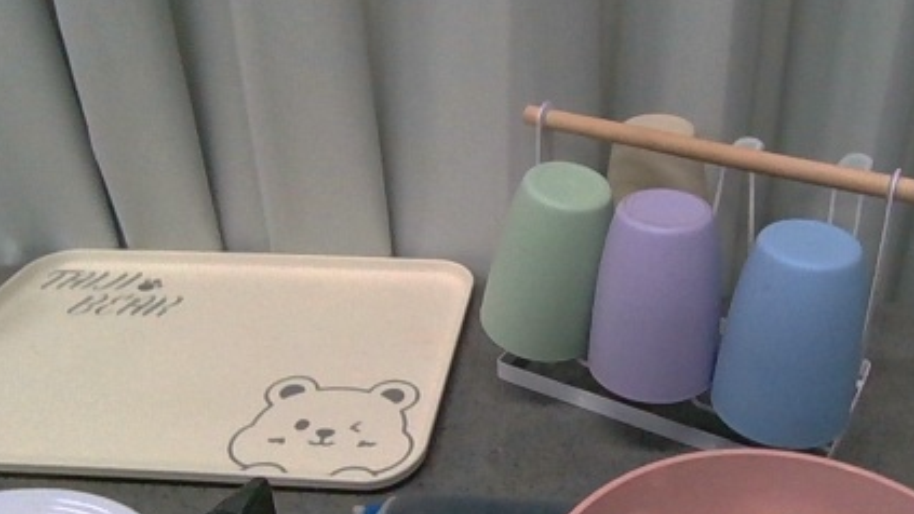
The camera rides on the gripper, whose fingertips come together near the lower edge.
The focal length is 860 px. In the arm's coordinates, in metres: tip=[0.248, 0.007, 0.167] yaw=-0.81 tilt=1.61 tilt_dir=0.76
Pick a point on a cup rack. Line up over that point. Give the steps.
Cup rack: at (714, 154)
Going straight down, the gripper lands: below the picture
Offset right in the picture ≈ 0.091 m
Offset up in the picture ≈ 0.429 m
Picture right, in the arm's axes = (cos(yaw), sin(yaw)) = (cos(-0.81), sin(-0.81)) = (0.689, -0.724)
Picture up, in the arm's axes = (-sin(yaw), cos(yaw)) = (0.724, 0.689)
Move = offset right × picture right + offset up × picture up = 0.091 × (0.689, -0.724) + 0.429 × (0.724, 0.689) = (0.373, 0.230) m
Goal = tip + move = (0.248, 0.007) + (0.373, 0.230) = (0.621, 0.237) m
Length of the move = √(0.373² + 0.230²) = 0.438 m
Lined up before moving (within 0.02 m)? 0.438 ≥ 0.02, so no
